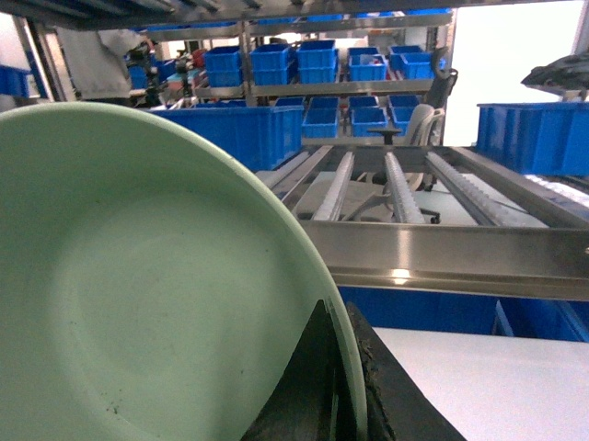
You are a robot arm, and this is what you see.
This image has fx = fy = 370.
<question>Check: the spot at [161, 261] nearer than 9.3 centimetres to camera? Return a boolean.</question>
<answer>False</answer>
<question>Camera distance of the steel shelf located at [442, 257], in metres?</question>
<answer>The depth is 0.520 metres.</answer>
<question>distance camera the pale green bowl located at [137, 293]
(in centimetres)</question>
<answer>The pale green bowl located at [137, 293] sits about 12.4 centimetres away.</answer>
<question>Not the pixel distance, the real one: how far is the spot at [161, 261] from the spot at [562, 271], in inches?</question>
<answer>Around 21.4 inches, point to point.</answer>
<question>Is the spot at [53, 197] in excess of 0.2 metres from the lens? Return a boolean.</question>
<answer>False</answer>
